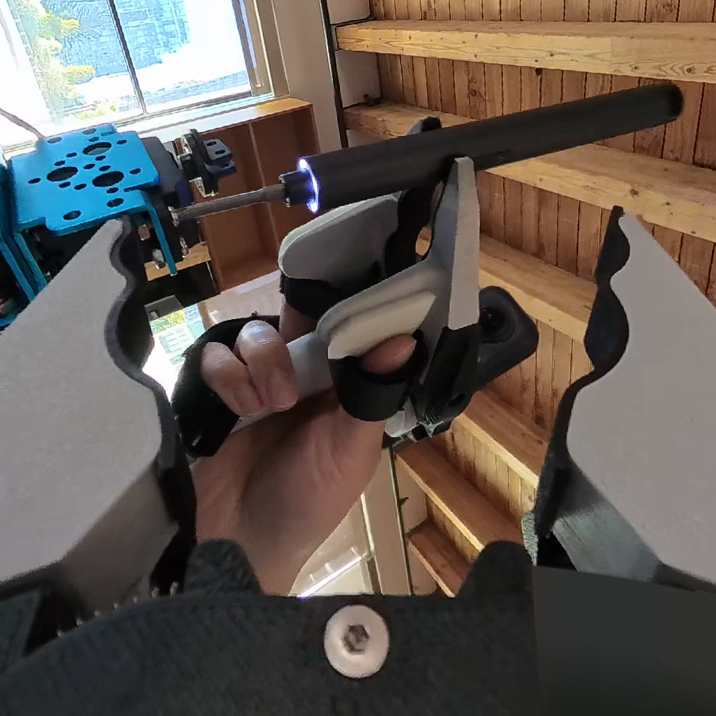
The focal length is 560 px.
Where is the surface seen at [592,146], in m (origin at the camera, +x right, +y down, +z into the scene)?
(1.048, -0.949, 2.325)

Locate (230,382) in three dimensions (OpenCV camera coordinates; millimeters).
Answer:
(-48, 7, 217)

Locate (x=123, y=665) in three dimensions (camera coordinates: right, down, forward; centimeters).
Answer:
(-2.0, 2.6, 5.5)

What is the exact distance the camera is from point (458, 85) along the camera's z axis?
9.555 feet

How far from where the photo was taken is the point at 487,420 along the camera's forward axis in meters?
3.846

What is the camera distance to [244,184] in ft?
10.965

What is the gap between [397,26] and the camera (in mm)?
2708

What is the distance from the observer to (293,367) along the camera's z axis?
232mm

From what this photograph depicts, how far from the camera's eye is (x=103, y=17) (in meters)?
2.871

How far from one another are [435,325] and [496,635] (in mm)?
154

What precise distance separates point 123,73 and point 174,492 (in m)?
3.699

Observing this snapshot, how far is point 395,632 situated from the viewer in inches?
2.23

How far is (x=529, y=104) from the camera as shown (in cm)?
255.5

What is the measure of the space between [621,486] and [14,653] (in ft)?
0.216

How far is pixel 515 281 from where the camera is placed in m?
2.871

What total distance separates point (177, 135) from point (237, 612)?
3.134m
